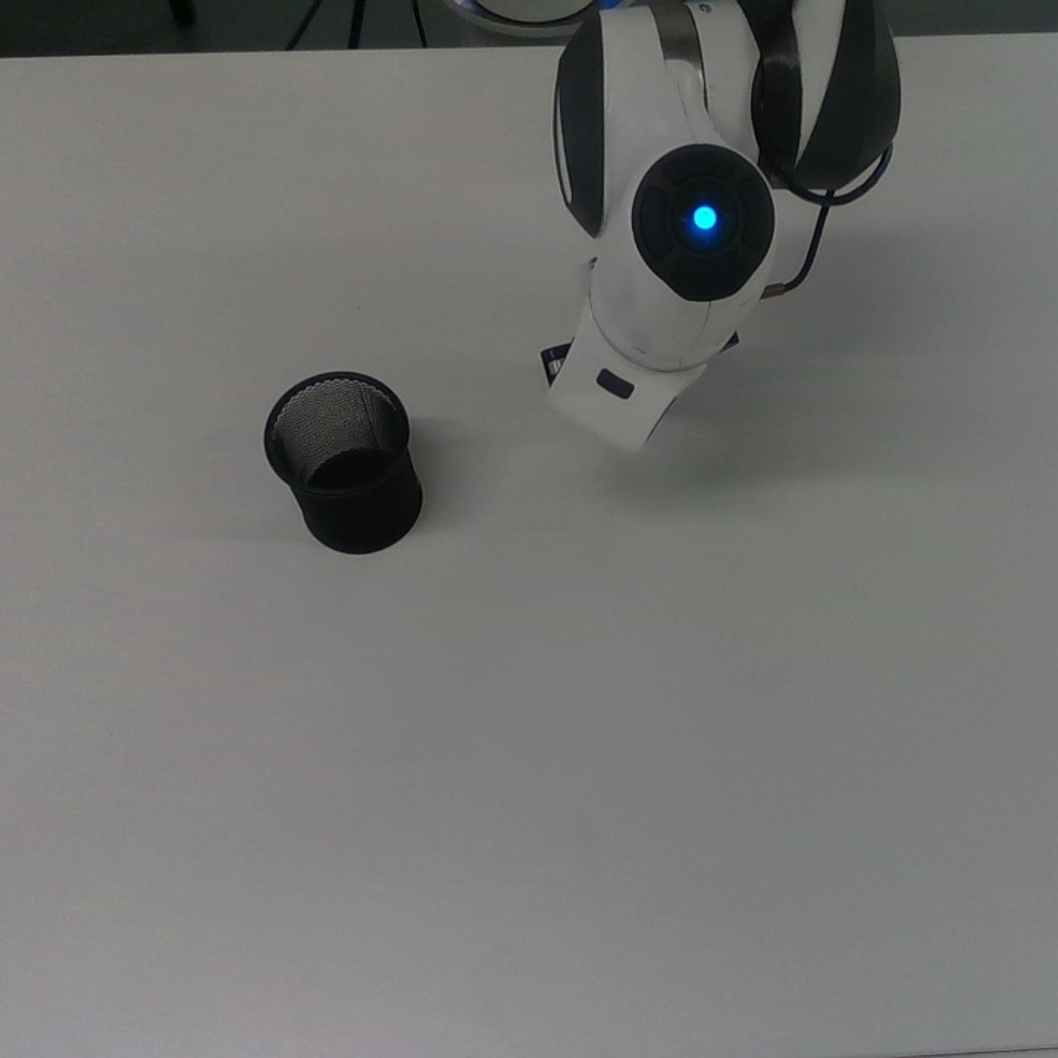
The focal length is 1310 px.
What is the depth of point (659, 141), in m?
0.619
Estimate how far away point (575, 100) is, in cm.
65.8
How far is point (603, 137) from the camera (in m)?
0.651
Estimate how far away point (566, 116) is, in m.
0.663
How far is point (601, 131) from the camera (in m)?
0.652
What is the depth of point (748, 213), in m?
0.621
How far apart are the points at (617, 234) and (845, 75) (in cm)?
15.0
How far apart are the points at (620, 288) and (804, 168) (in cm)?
12.6
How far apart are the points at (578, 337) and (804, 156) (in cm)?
16.2
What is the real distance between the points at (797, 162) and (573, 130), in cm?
11.8
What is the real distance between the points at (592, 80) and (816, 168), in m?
0.126
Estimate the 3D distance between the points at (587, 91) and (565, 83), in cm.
1.7
